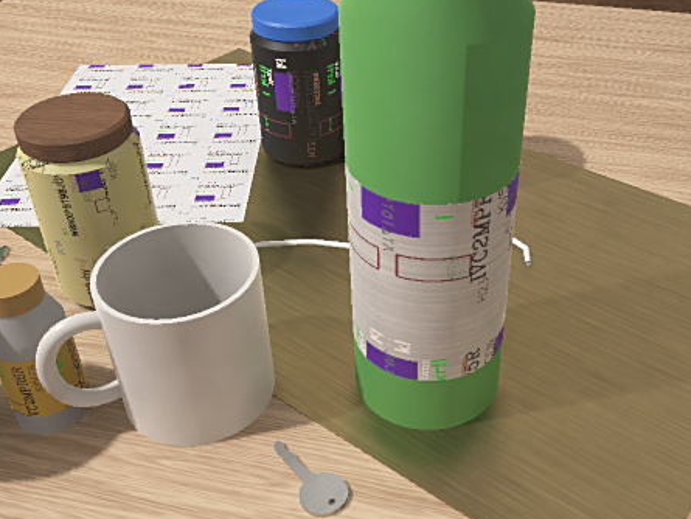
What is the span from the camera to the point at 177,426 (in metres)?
0.454

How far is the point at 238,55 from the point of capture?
891mm

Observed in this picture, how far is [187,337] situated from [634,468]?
0.819ft

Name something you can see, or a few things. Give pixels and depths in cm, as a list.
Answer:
- mug (180, 358): 42.3 cm
- jar (298, 78): 64.2 cm
- bottle (434, 131): 34.5 cm

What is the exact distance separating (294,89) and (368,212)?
0.288 m

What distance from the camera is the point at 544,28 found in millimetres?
930

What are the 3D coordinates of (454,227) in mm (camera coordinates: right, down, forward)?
(51, -15, 377)

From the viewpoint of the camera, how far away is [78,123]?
49.9cm

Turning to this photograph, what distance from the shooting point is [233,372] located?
0.444m

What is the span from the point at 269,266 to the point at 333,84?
16.9 cm

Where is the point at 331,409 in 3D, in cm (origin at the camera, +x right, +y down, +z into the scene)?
(-0.8, 8.8, 48.0)

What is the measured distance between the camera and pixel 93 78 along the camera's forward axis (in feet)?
2.800

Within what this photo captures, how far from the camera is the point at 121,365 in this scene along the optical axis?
44.1cm

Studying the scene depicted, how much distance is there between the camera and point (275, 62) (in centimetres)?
63.8
